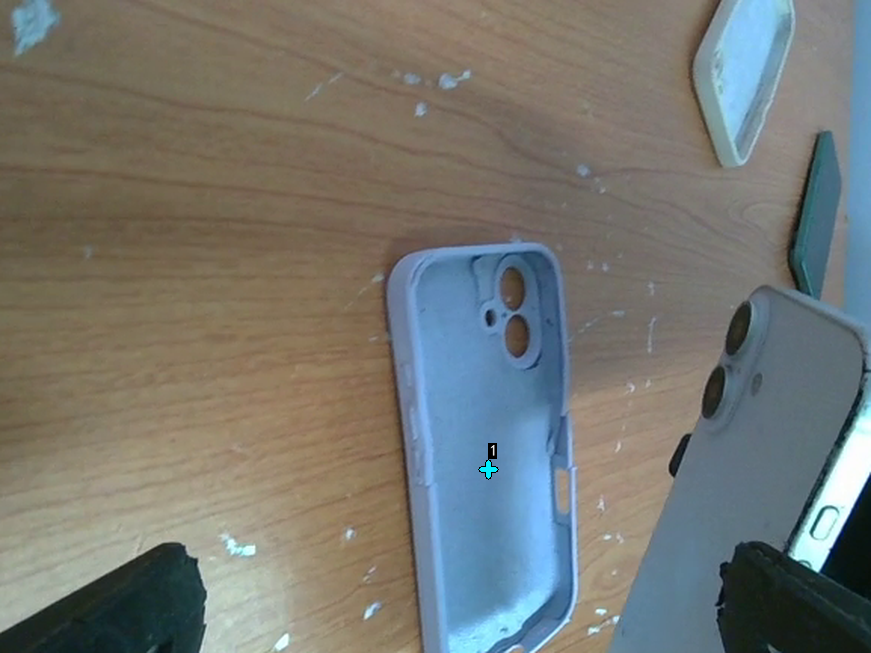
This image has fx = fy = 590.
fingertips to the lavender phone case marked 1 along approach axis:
0.103 m.
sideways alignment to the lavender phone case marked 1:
Right 0.010 m.
